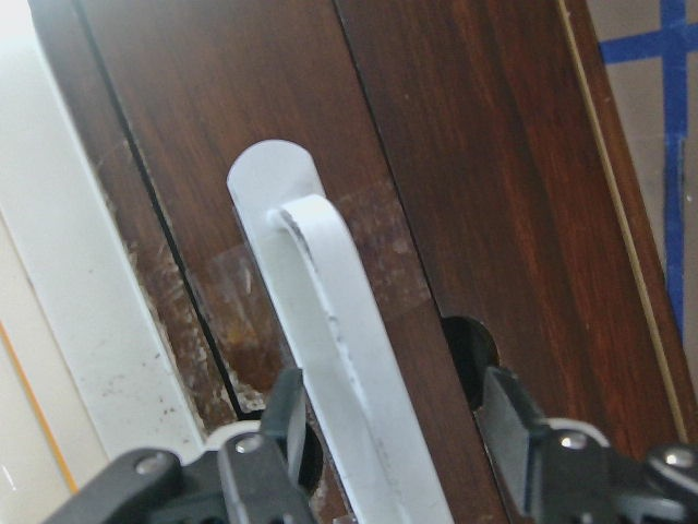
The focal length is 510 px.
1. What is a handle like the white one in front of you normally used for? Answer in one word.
Pulling
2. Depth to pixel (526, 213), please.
0.208 metres
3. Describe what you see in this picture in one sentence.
A white handle is mounted on a dark brown wooden surface between the two black gripper fingers, with blue tape on a pale surface in the upper right.
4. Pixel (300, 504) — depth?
0.079 metres
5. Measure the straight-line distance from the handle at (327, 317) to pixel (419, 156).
0.080 metres
